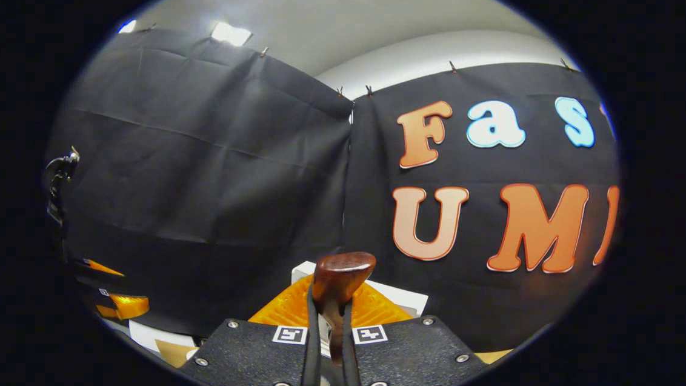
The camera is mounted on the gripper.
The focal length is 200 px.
Find the depth of the spoon handle near (341, 274). Answer in cm. Number only.
Answer:
8.5
Is pixel (443, 277) less than 24 centimetres from the camera?
Answer:
No
Looking at this photo, is pixel (461, 149) or pixel (400, 314) farther from where the picture was taken?
Answer:
pixel (461, 149)
Which is farther out, pixel (288, 241) or pixel (397, 217)?
Answer:
pixel (288, 241)
Less than 160 centimetres between the lens and pixel (261, 285)?
Answer:
Yes
Estimate depth: pixel (256, 270). Answer in cm. Number only.
Answer:
83.9
